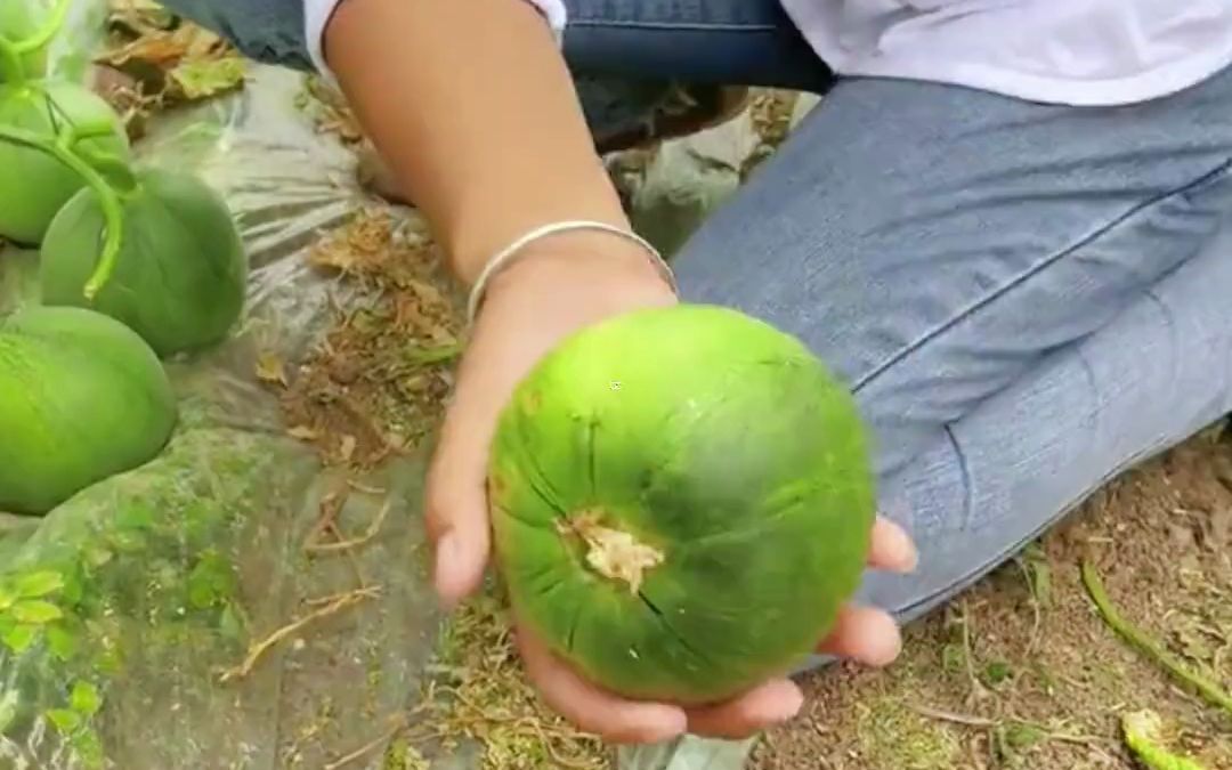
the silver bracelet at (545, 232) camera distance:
33.1 in
